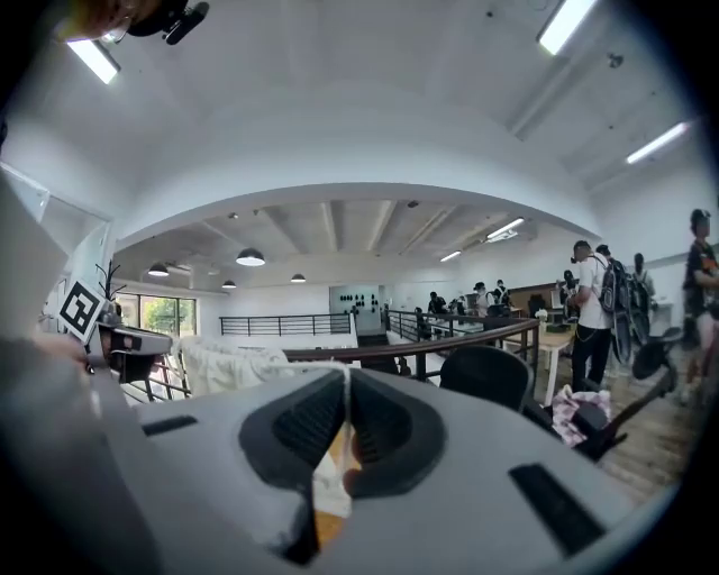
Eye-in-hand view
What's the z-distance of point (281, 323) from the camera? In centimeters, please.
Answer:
631.8
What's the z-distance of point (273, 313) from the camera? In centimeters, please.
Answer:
615.1
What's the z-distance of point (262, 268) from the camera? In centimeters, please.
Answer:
610.2
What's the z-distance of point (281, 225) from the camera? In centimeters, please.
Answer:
429.1
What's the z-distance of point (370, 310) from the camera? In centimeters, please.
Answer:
661.4
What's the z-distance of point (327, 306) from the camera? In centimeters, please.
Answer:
637.6
